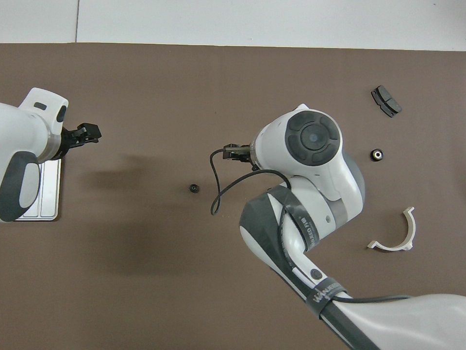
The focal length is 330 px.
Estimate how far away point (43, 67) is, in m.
0.923
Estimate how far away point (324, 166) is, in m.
0.414
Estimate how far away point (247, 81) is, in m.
0.923
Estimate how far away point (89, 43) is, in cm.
92.8
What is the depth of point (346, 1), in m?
0.962
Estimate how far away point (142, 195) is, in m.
0.872
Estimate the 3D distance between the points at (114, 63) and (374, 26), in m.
0.742
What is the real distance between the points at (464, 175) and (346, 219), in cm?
64.1
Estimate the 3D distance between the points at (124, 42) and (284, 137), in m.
0.695
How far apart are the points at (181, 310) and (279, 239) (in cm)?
50.0
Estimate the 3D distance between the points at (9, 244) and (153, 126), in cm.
47.2
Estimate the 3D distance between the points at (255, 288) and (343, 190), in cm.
48.9
